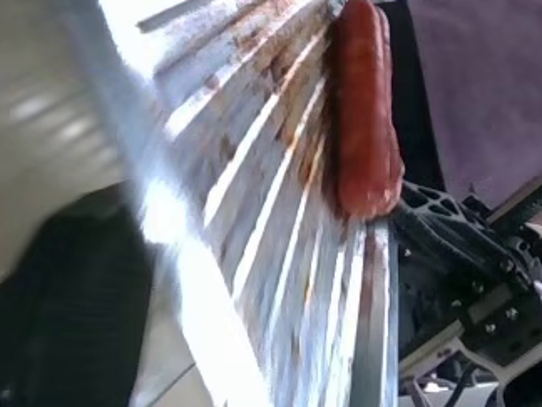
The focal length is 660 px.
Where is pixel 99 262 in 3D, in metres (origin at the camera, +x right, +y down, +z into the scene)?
(-0.019, 0.007, 0.078)

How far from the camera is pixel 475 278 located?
0.25 meters

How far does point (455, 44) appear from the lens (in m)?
0.80

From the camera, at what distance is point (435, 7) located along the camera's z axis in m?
0.83

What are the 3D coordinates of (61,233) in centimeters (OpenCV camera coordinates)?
(-2.4, 0.3, 8.0)

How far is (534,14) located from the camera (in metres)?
0.80

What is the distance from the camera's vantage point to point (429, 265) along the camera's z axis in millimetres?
254

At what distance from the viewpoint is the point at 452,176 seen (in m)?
0.82

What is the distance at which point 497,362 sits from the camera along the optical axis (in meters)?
0.23

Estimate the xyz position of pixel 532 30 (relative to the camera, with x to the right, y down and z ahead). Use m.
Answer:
(0.332, -0.218, 0.797)

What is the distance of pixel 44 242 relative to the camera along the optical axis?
0.08m

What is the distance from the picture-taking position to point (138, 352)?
3.37 inches
